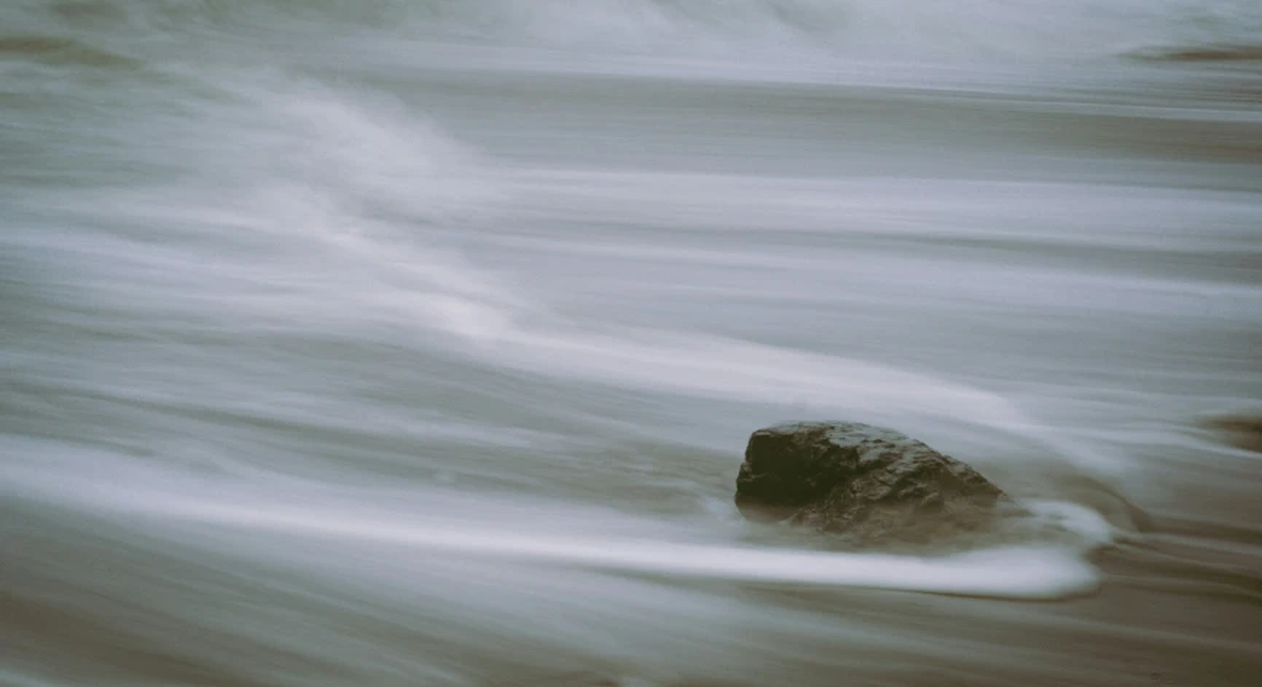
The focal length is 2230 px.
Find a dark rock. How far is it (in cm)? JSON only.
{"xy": [861, 484], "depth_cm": 371.7}
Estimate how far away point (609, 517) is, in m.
3.88
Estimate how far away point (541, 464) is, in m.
4.13
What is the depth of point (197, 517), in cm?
382.2
